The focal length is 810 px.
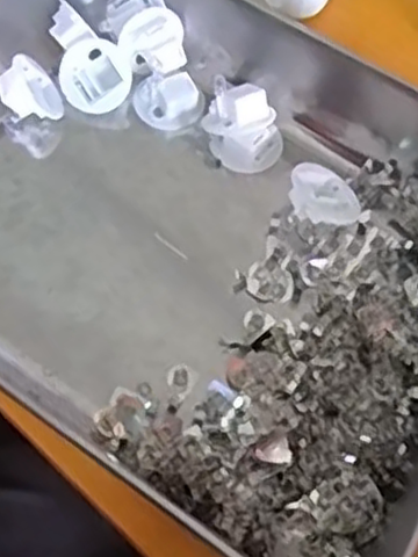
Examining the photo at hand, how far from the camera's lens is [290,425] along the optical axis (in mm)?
308

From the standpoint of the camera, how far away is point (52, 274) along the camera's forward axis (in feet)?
1.10

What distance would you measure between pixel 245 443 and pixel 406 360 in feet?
0.23

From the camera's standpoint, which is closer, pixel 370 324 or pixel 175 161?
pixel 370 324

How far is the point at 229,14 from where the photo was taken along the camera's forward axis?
1.196ft

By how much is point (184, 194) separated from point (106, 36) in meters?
0.08

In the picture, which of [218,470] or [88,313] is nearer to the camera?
[218,470]

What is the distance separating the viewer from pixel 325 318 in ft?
1.08

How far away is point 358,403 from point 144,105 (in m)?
0.16

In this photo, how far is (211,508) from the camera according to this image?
29.2 cm

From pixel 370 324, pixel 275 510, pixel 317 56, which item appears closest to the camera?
pixel 275 510

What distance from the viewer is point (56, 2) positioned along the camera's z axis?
0.37 metres

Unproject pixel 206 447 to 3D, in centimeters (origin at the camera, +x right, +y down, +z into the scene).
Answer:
(-0.1, 6.2, 30.4)

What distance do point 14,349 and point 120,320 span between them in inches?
1.72

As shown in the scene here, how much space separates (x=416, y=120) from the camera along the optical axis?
1.185ft

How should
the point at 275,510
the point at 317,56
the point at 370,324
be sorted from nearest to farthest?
the point at 275,510 → the point at 370,324 → the point at 317,56

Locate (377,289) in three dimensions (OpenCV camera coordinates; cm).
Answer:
(6.9, 0.4, 33.8)

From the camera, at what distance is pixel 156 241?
34.9cm

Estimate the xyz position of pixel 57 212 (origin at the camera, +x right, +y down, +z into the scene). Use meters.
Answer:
(-0.066, -0.028, 0.347)

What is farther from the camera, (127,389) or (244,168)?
(244,168)

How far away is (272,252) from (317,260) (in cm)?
1.9

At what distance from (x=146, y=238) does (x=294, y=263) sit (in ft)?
0.21

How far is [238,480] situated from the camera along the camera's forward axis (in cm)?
29.8
